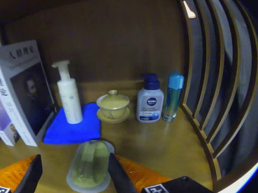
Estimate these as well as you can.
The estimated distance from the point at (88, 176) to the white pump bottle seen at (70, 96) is 7.8 inches.
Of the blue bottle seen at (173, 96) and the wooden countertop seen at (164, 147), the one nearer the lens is the wooden countertop.
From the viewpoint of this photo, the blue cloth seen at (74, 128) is 11.7 inches away.
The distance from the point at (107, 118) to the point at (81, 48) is 8.5 inches.
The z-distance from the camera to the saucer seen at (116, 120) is 13.3 inches.
